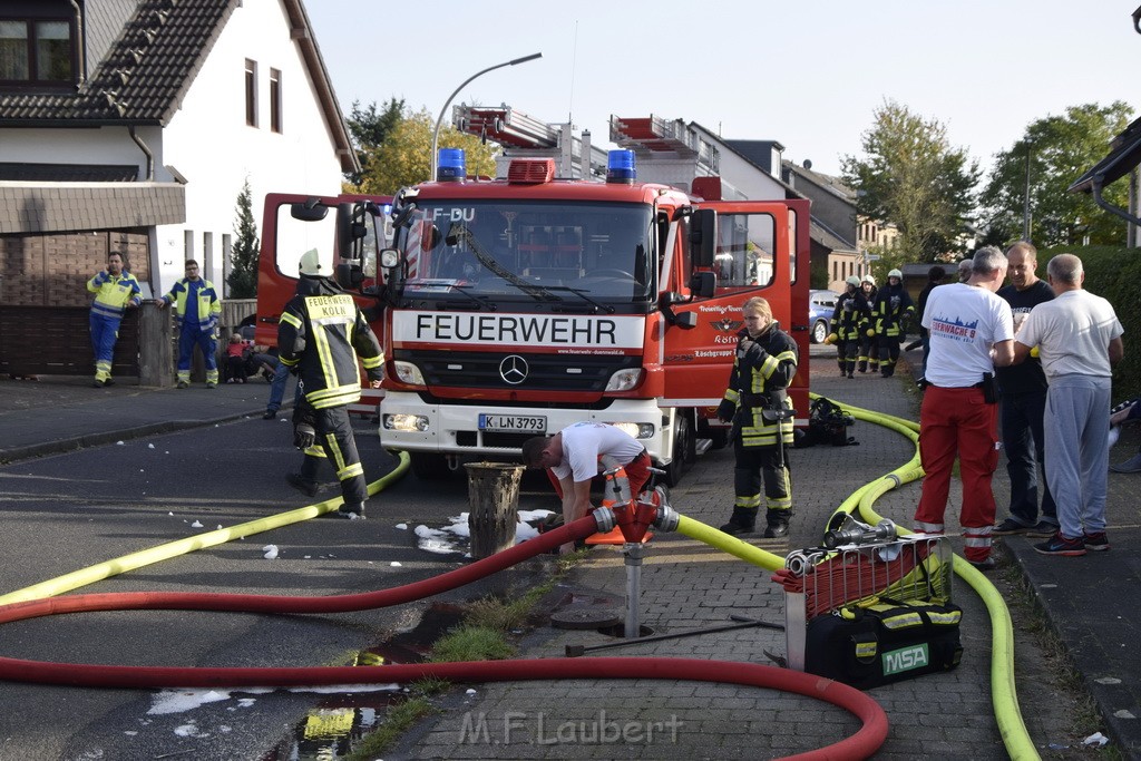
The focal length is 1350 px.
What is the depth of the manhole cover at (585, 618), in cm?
687.9
